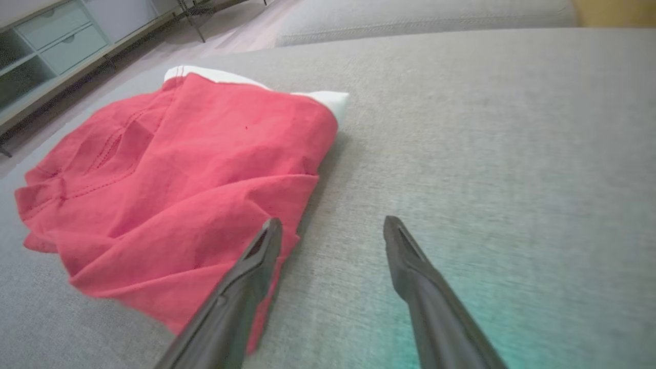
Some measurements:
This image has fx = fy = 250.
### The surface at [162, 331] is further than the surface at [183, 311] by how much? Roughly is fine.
3 centimeters

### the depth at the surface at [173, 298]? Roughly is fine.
10 centimeters

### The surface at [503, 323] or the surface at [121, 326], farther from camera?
the surface at [121, 326]

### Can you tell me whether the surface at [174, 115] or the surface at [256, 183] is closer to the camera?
the surface at [256, 183]

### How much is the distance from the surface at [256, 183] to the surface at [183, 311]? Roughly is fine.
6 centimeters

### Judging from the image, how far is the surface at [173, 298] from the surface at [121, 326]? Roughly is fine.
8 centimeters

